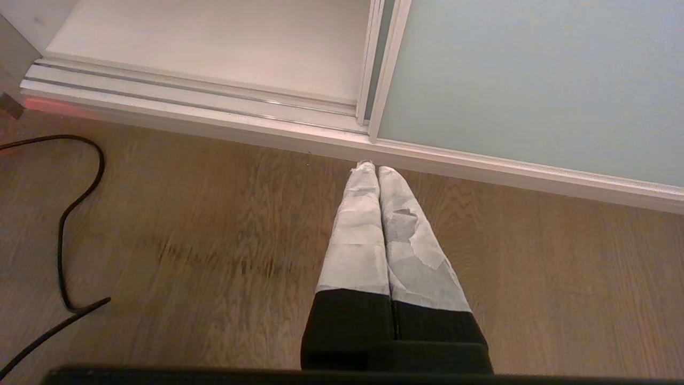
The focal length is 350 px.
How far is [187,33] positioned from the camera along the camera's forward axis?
2.702 feet

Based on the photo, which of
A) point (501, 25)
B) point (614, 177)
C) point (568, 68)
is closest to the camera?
point (501, 25)

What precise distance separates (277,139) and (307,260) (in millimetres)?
281

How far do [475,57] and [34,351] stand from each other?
2.990 ft

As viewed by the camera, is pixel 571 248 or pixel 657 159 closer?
pixel 657 159

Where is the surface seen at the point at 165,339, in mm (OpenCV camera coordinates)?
(-342, 276, 645)

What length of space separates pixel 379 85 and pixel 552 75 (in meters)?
0.266

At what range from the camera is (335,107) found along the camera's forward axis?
0.783 metres

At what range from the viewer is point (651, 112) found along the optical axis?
22.48 inches

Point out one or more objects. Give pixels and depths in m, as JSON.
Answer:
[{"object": "floor", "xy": [214, 241], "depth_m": 0.723}]

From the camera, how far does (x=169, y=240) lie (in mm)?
716

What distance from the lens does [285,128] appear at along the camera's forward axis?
29.82 inches

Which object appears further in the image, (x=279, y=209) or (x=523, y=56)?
(x=279, y=209)

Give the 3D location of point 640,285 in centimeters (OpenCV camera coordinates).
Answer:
(65.3, 20.5, 75.9)

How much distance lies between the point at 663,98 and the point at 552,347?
0.493 metres

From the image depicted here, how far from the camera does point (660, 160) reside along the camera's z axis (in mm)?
686

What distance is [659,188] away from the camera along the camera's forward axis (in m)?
0.772

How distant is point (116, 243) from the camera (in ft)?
2.313
